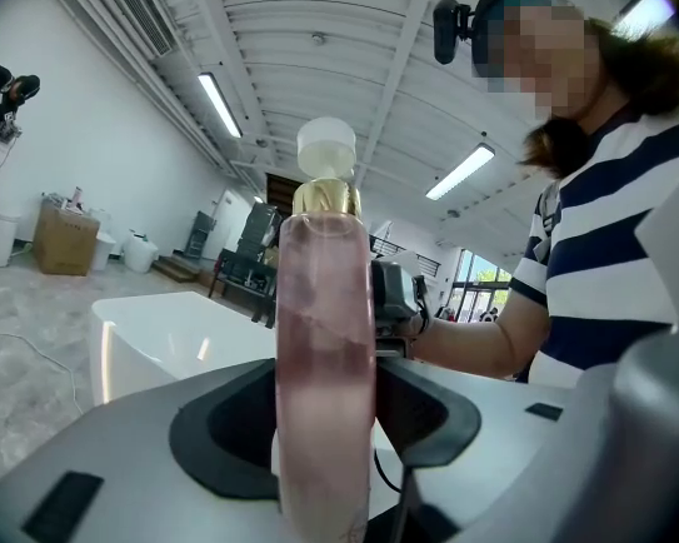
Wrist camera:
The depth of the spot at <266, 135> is 236.0 centimetres.
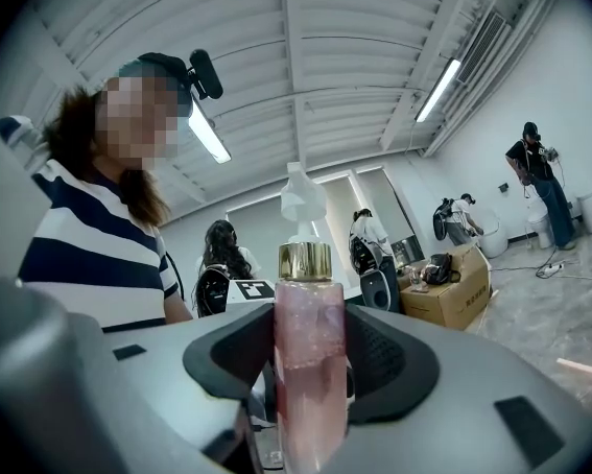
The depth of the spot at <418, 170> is 266.1 centimetres.
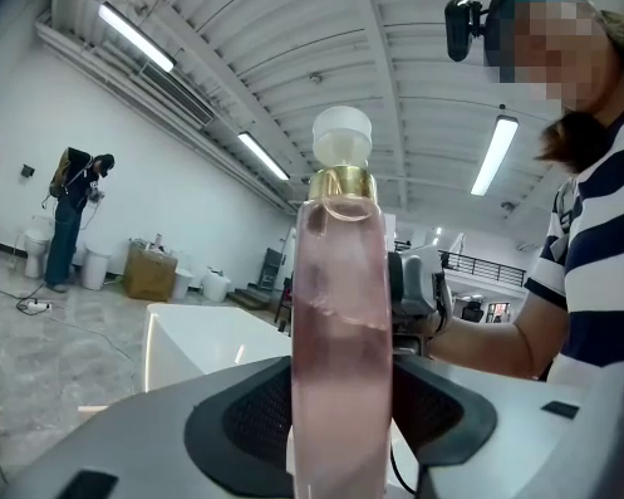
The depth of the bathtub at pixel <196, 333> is 81.9 centimetres.
